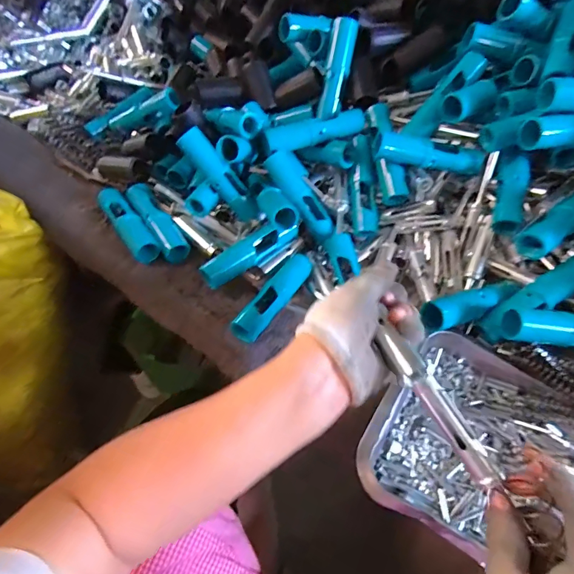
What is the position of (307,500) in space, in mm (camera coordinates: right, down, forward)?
(41, 415, 764)

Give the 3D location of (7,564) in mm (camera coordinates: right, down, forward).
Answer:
(-151, 150, 212)

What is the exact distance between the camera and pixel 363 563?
0.696 metres

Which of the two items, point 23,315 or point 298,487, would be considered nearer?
point 23,315

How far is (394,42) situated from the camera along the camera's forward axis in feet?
1.599

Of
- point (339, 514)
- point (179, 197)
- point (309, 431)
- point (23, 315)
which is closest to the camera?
point (309, 431)

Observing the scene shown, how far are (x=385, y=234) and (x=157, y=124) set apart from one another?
1.191ft

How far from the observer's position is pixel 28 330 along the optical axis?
587 millimetres

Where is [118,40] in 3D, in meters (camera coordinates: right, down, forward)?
(-0.318, -0.462, 0.737)

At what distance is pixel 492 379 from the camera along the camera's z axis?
383mm

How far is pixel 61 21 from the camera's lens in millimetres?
756

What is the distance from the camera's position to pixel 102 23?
75.5 cm

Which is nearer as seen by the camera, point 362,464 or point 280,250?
point 362,464

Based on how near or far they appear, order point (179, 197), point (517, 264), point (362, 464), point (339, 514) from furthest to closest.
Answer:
1. point (339, 514)
2. point (179, 197)
3. point (517, 264)
4. point (362, 464)

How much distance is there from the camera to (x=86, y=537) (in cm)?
27.5

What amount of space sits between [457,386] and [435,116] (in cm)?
30.2

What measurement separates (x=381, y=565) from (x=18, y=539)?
628 millimetres

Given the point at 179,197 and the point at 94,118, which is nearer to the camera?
the point at 179,197

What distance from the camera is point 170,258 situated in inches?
17.76

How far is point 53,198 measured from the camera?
506 mm

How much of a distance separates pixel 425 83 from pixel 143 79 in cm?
46.8

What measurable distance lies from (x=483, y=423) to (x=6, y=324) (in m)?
0.615

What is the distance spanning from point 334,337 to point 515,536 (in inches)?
5.95
